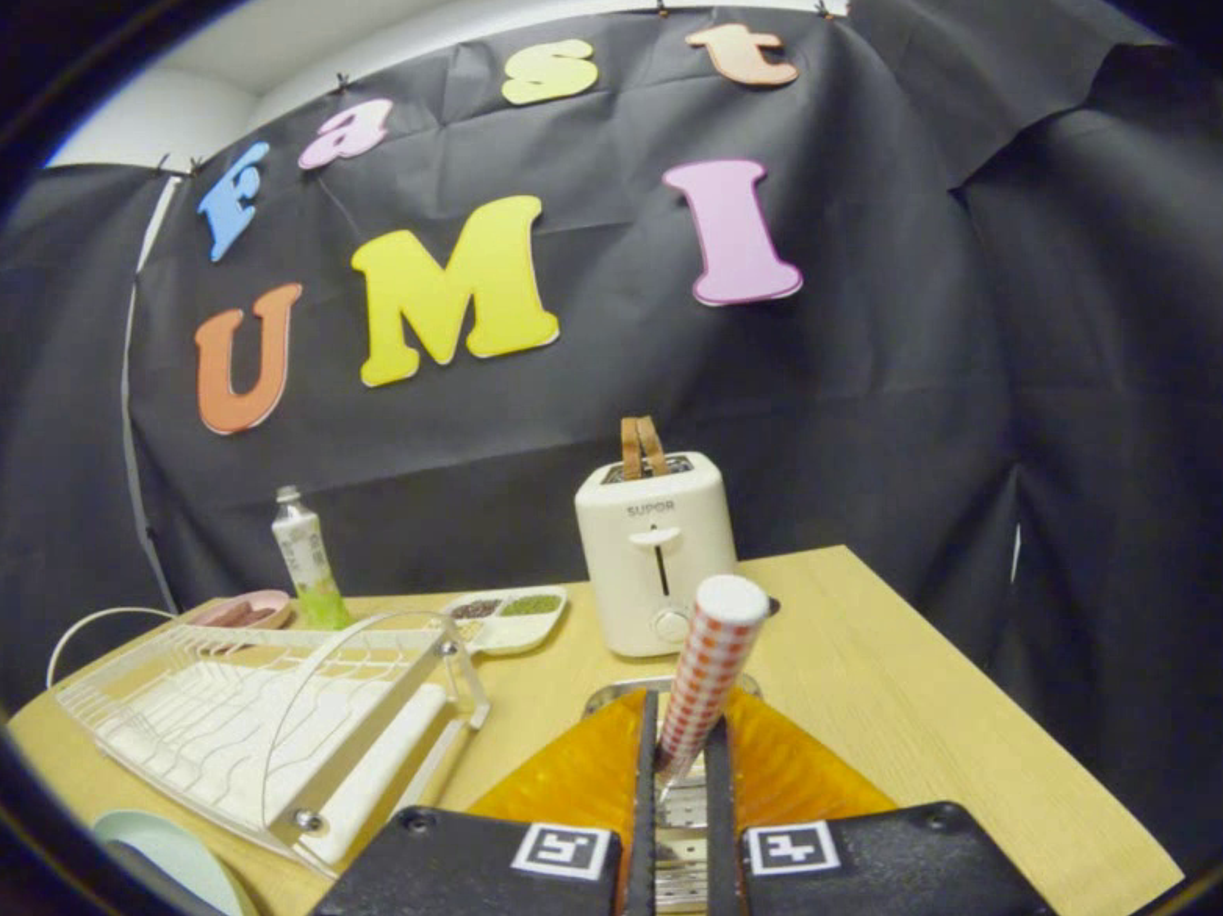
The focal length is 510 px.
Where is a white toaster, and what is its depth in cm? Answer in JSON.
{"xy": [652, 518], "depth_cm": 37.3}
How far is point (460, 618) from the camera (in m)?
0.52
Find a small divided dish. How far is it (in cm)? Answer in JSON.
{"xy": [507, 619], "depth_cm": 50.3}
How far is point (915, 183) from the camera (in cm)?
65.1
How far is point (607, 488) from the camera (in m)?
0.39
